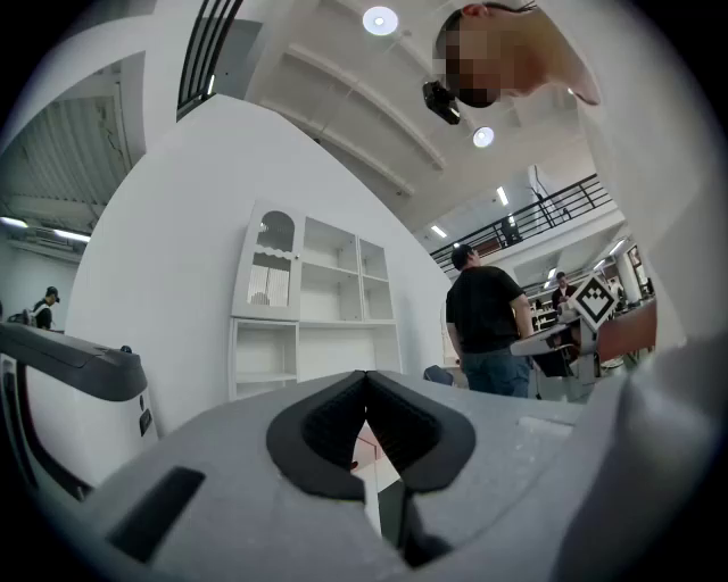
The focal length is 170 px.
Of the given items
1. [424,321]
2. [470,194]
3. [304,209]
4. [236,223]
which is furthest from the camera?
[470,194]

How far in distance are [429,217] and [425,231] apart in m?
0.587

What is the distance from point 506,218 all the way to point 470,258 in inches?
169.32

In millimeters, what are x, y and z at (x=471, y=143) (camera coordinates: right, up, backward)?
(3292, 4409, -3815)

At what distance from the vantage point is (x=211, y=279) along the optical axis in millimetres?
741

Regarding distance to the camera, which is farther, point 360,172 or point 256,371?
point 360,172

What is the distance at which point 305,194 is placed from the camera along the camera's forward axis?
4.403ft

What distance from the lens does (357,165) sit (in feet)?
14.946

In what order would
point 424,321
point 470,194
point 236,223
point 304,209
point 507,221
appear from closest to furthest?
point 236,223 → point 304,209 → point 424,321 → point 507,221 → point 470,194

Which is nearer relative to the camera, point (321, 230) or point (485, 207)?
point (321, 230)

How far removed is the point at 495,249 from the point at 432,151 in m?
3.510

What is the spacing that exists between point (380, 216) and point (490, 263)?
3586 mm

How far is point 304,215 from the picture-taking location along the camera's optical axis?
3.159ft

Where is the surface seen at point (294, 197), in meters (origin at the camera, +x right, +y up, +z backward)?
(-0.572, 0.741, -1.257)

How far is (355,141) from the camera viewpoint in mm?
3978

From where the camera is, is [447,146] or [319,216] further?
[447,146]

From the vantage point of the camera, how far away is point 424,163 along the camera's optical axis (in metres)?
4.726

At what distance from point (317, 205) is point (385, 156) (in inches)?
182.42

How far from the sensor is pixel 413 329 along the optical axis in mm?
1734

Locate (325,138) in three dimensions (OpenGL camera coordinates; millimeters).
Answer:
(-997, 3932, -3616)

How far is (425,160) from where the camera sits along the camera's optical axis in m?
4.654

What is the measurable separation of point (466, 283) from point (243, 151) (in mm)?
2159

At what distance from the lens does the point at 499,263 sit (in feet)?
11.992
